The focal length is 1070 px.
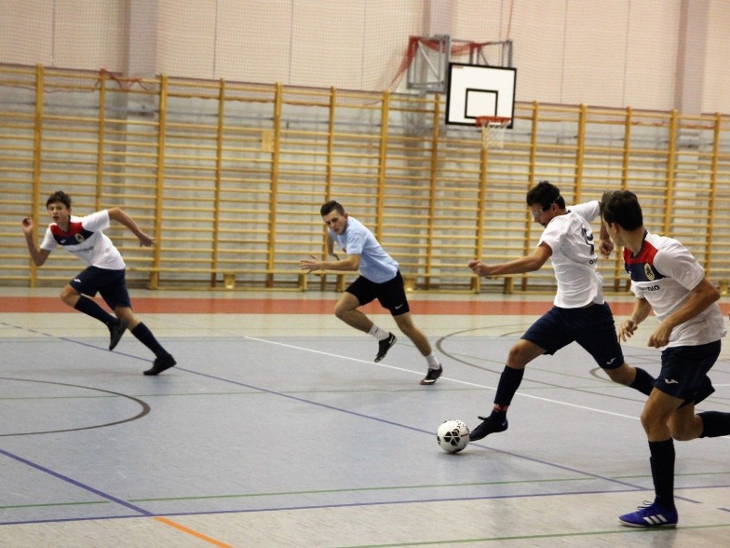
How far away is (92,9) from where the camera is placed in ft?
56.4

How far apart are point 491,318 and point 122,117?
6854 mm

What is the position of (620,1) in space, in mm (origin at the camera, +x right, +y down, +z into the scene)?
(4987, -5314, 20801)

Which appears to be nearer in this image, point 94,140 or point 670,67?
point 94,140

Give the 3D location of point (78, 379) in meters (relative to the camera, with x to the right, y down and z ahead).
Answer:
(-2.39, 0.88, 8.94)

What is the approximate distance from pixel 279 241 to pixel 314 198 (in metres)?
1.15

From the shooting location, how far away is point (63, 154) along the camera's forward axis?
680 inches

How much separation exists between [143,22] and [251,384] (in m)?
10.0

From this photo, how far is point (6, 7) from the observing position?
1672 centimetres

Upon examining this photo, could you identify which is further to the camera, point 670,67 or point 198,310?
point 670,67

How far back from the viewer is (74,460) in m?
6.03

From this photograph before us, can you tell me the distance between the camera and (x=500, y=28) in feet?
65.1

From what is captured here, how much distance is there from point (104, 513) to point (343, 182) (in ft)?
46.9

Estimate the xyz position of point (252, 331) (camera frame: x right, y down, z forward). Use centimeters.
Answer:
(-135, 69, 1283)

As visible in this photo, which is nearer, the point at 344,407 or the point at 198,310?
the point at 344,407

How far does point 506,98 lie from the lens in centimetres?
1842

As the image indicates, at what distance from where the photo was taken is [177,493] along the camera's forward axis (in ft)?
17.7

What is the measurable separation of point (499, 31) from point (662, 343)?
15.4 metres

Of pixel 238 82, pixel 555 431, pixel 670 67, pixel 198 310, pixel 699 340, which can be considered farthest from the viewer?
pixel 670 67

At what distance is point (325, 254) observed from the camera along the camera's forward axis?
62.3ft

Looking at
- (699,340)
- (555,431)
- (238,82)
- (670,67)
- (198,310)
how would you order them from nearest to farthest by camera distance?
(699,340), (555,431), (198,310), (238,82), (670,67)

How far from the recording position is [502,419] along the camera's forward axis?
6910 mm

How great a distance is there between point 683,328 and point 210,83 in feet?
44.6
